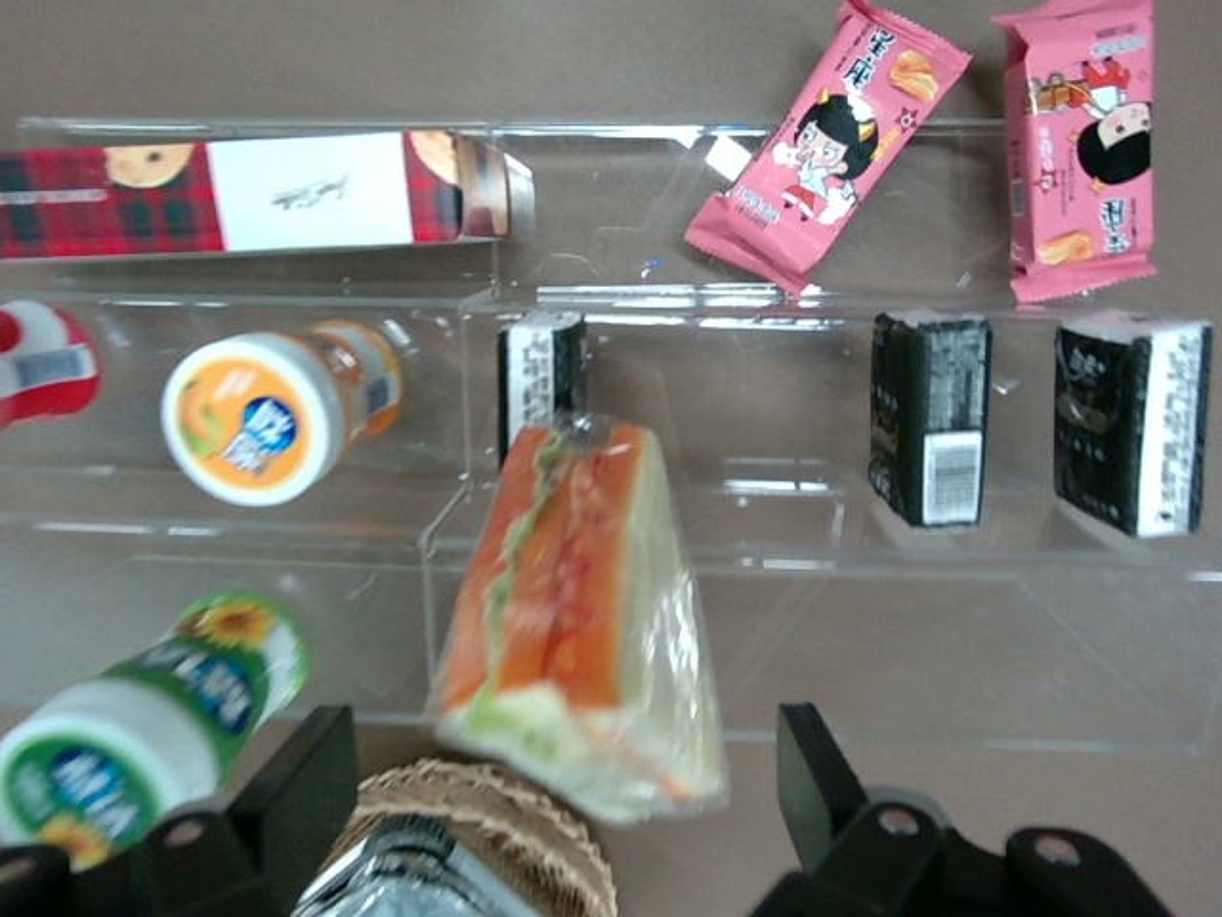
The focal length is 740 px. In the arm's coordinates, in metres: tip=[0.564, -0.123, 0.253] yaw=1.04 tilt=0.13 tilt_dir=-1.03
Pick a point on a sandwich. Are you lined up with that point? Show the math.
Sandwich: at (575, 619)
Going straight down, the gripper lands at: (573, 711)
Error right in the picture ≈ -0.002 m
Error up in the picture ≈ 0.010 m
Picture right, in the arm's axes = (cos(yaw), sin(yaw)) = (cos(1.04), sin(1.04)) = (0.506, 0.862)
Picture up, in the arm's axes = (-sin(yaw), cos(yaw)) = (-0.862, 0.506)
Move = error right × picture right + error up × picture up = -0.002 × (0.506, 0.862) + 0.010 × (-0.862, 0.506) = (-0.010, 0.003) m
Goal = tip + move = (0.564, -0.123) + (-0.010, 0.003) = (0.554, -0.120) m
Distance to move = √((-0.010)² + 0.003²) = 0.010 m
Lined up (within 0.02 m)? 0.010 < 0.02, so yes
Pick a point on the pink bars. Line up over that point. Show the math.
Pink bars: at (825, 151)
Going straight down, the gripper lands at: (573, 711)
Error right in the picture ≈ 0.085 m
Error up in the picture ≈ 0.138 m
Picture right, in the arm's axes = (cos(yaw), sin(yaw)) = (cos(1.04), sin(1.04)) = (0.506, 0.862)
Picture up, in the arm's axes = (-sin(yaw), cos(yaw)) = (-0.862, 0.506)
Move = error right × picture right + error up × picture up = 0.085 × (0.506, 0.862) + 0.138 × (-0.862, 0.506) = (-0.076, 0.143) m
Goal = tip + move = (0.564, -0.123) + (-0.076, 0.143) = (0.488, 0.020) m
Distance to move = √((-0.076)² + 0.143²) = 0.162 m
Lined up before moving (within 0.02 m)? 0.162 ≥ 0.02, so no
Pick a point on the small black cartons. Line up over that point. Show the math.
Small black cartons: at (930, 419)
Going straight down, the gripper lands at: (573, 711)
Error right in the picture ≈ 0.110 m
Error up in the picture ≈ 0.040 m
Picture right, in the arm's axes = (cos(yaw), sin(yaw)) = (cos(1.04), sin(1.04)) = (0.506, 0.862)
Picture up, in the arm's axes = (-sin(yaw), cos(yaw)) = (-0.862, 0.506)
Move = error right × picture right + error up × picture up = 0.110 × (0.506, 0.862) + 0.040 × (-0.862, 0.506) = (0.021, 0.115) m
Goal = tip + move = (0.564, -0.123) + (0.021, 0.115) = (0.585, -0.008) m
Distance to move = √(0.021² + 0.115²) = 0.117 m
Lined up before moving (within 0.02 m)? 0.117 ≥ 0.02, so no
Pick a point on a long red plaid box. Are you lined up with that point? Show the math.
Long red plaid box: at (251, 191)
Going straight down, the gripper lands at: (573, 711)
Error right in the picture ≈ -0.136 m
Error up in the picture ≈ 0.123 m
Picture right, in the arm's axes = (cos(yaw), sin(yaw)) = (cos(1.04), sin(1.04)) = (0.506, 0.862)
Picture up, in the arm's axes = (-sin(yaw), cos(yaw)) = (-0.862, 0.506)
Move = error right × picture right + error up × picture up = -0.136 × (0.506, 0.862) + 0.123 × (-0.862, 0.506) = (-0.175, -0.055) m
Goal = tip + move = (0.564, -0.123) + (-0.175, -0.055) = (0.389, -0.178) m
Distance to move = √((-0.175)² + (-0.055)²) = 0.183 m
Lined up (within 0.02 m)? 0.183 ≥ 0.02, so no
